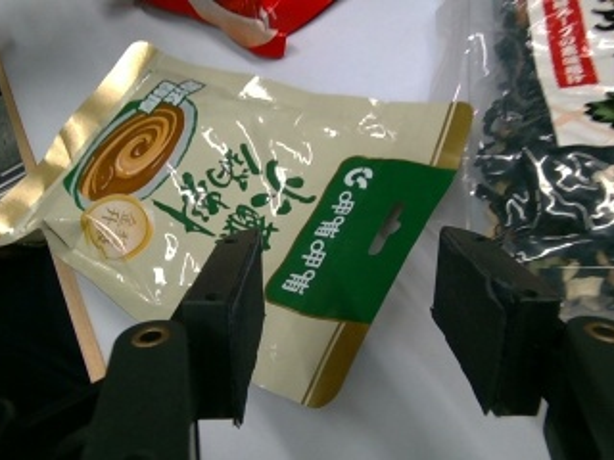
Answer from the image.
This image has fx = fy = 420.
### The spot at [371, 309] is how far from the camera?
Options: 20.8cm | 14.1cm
14.1cm

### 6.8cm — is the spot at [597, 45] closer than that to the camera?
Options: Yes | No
No

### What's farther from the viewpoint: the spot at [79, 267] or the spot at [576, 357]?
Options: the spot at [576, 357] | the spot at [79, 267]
the spot at [79, 267]

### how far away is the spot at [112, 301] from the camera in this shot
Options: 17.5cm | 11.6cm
17.5cm

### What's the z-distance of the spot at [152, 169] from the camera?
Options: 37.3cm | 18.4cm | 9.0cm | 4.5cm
18.4cm

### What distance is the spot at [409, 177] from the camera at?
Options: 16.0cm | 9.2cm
16.0cm

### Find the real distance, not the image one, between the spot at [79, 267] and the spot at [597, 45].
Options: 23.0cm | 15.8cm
23.0cm

